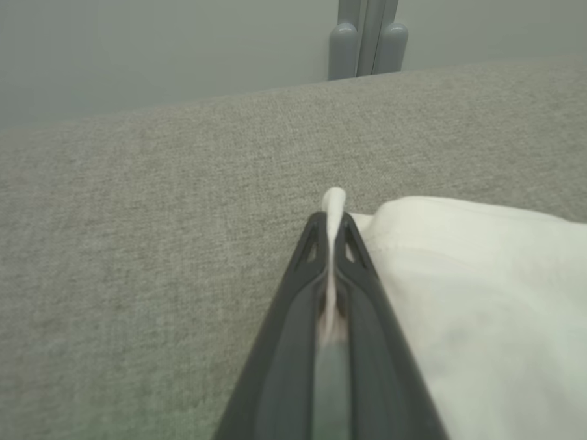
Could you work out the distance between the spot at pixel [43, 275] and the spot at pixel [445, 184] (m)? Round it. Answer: 0.14 m
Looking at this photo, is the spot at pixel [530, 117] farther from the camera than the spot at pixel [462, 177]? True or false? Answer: True
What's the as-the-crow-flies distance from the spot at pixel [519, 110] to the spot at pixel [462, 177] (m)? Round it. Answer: 0.06 m
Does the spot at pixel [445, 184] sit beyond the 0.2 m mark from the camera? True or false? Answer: False
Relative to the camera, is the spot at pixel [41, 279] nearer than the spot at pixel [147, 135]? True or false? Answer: True
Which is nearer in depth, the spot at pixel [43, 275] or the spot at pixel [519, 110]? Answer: The spot at pixel [43, 275]
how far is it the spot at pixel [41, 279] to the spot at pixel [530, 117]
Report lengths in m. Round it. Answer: 0.21 m
